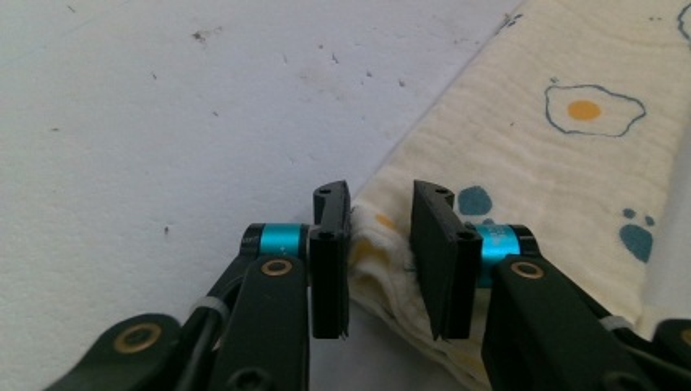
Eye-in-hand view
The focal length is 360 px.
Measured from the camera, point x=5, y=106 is 0.13 m away.
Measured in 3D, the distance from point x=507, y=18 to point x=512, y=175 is 0.10 m.
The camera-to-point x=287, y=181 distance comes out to 0.12 m.
